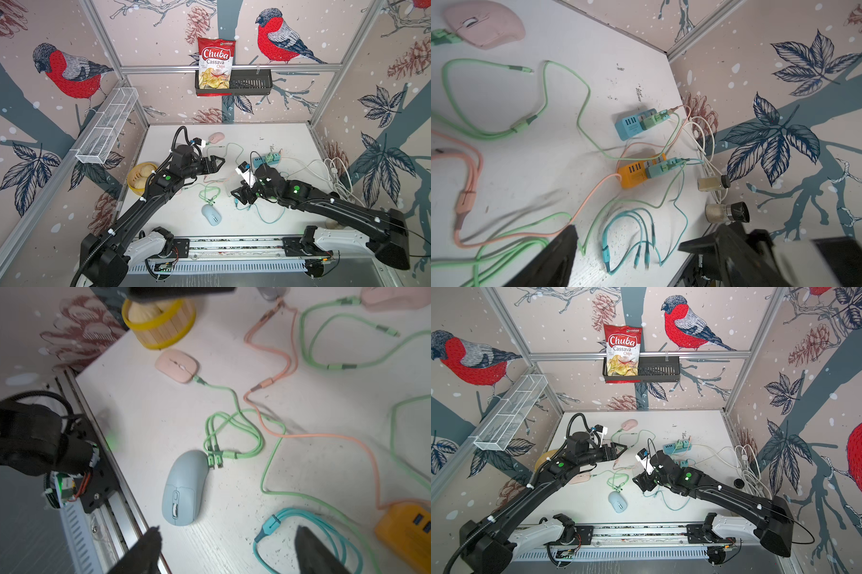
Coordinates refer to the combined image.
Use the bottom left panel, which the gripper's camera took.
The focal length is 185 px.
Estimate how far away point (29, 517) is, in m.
0.365
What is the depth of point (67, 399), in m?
0.473
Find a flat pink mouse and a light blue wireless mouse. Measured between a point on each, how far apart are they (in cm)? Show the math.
Flat pink mouse: at (177, 365), depth ≈ 38.8 cm
Light blue wireless mouse: at (184, 489), depth ≈ 27.2 cm
Offset across the image ≈ 21.2 cm
Depth offset = 38.8 − 27.2 = 11.6 cm
Total distance = √(offset across the image² + depth offset²) = √(21.2² + 11.6²) = 24.2 cm
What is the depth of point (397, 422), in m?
0.264
